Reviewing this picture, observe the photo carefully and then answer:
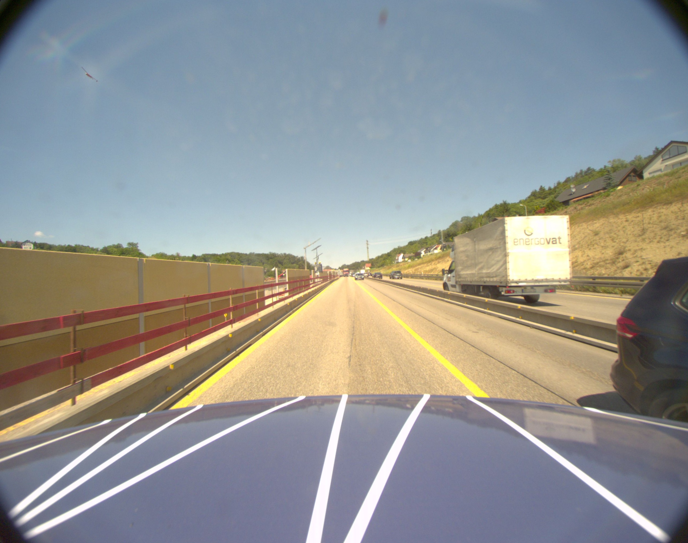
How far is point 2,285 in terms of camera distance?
613 centimetres

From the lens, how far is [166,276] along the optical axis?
37.9 feet

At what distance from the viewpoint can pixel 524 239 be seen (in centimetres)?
780

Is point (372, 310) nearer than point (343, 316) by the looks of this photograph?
No

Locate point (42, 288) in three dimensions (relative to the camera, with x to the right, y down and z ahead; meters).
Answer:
(-8.67, 0.42, 6.91)

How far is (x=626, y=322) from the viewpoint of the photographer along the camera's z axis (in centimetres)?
223

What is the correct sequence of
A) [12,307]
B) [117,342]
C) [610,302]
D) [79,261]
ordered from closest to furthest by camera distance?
[610,302], [12,307], [79,261], [117,342]

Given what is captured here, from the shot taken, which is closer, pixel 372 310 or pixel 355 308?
pixel 372 310

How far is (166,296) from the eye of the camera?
1155 cm

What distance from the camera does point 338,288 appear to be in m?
25.7

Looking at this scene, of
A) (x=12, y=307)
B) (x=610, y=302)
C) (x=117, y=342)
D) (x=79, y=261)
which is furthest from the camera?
(x=117, y=342)

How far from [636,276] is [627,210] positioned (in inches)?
1156

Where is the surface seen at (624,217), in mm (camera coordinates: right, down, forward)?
(23793, -4877, 20568)

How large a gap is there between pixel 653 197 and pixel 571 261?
22.2 m

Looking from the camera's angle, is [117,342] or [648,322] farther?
[117,342]

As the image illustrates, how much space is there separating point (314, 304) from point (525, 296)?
9092 millimetres

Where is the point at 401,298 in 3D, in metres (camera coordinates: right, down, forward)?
(3.33, 1.44, 14.44)

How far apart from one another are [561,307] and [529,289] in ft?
20.5

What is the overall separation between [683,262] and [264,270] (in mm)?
29137

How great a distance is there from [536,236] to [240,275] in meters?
18.7

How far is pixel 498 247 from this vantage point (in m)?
9.13

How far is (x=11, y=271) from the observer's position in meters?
6.30

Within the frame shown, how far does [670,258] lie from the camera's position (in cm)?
1367
